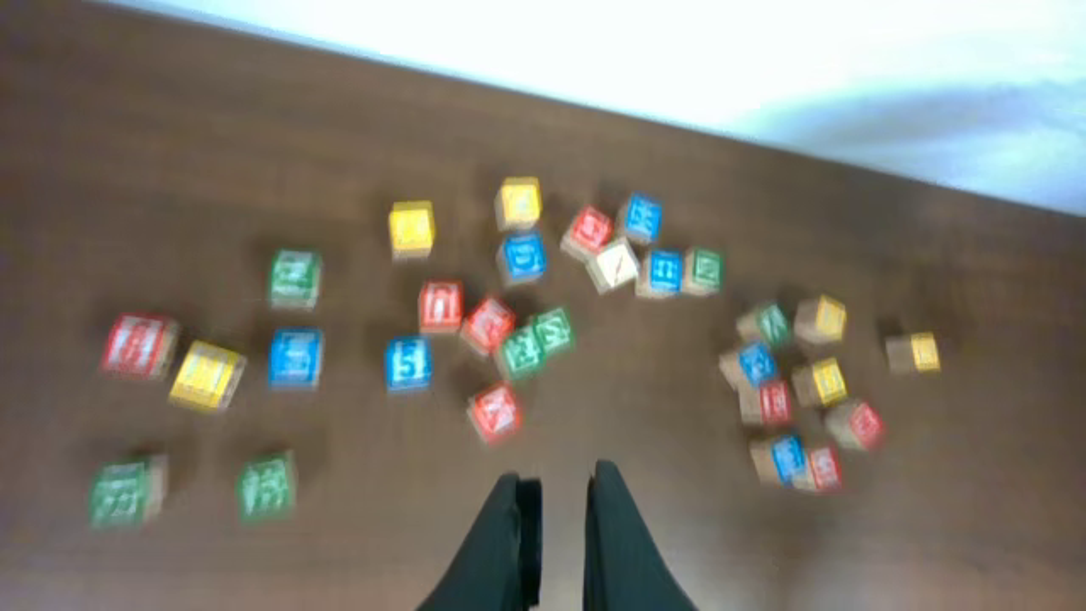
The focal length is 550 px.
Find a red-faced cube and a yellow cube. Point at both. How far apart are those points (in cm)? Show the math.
Red-faced cube: at (443, 294), depth ≈ 42.9 cm
Yellow cube: at (413, 231), depth ≈ 43.0 cm
Offset across the image ≈ 5.5 cm
Depth offset = 43.0 - 42.9 = 0.1 cm
Straight-line distance = sqrt(offset across the image^2 + depth offset^2) = sqrt(5.5^2 + 0.1^2) = 5.5 cm
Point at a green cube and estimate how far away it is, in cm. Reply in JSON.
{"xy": [265, 482], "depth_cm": 37.2}
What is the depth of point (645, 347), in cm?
49.9
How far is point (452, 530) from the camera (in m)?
0.43
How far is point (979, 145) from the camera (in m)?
0.55
